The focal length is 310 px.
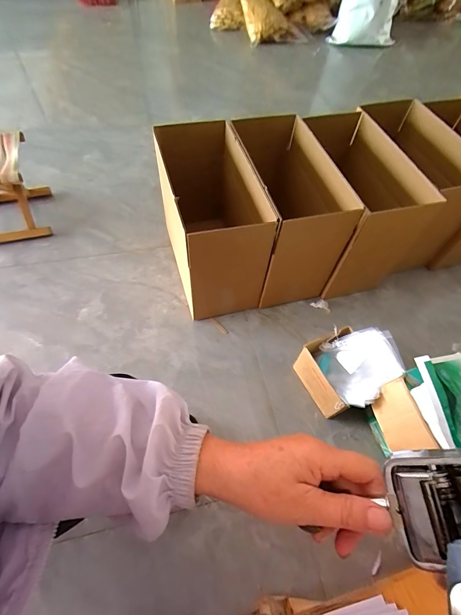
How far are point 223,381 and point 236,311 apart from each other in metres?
0.221

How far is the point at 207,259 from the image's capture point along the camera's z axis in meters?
0.764

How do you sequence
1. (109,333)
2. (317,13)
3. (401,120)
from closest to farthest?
(109,333), (401,120), (317,13)

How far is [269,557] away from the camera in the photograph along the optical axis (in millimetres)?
672

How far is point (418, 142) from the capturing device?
110.8 centimetres

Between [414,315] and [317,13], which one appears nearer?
[414,315]

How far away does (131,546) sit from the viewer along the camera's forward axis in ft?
2.170

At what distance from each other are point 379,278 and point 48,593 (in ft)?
3.769

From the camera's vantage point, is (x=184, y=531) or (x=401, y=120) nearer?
(x=184, y=531)

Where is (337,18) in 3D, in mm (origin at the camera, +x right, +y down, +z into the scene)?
(694, -1878, 2042)

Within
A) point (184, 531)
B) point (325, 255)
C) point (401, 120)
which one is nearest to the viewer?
point (184, 531)

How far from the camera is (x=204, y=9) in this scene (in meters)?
2.017

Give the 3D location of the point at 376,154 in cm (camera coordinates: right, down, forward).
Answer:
(49.4, -51.7, 106.4)

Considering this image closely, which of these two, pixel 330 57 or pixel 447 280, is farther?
pixel 330 57

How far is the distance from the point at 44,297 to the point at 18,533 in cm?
86.6

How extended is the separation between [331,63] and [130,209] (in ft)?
6.355

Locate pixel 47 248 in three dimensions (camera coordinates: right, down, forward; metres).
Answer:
(-0.641, -0.206, 1.102)

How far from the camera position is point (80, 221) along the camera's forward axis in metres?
1.159

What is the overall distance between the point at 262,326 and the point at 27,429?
77.2 cm

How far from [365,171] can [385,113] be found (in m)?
0.176

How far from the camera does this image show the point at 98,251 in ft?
3.628

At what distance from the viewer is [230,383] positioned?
0.885m

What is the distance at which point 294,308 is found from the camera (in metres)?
1.005
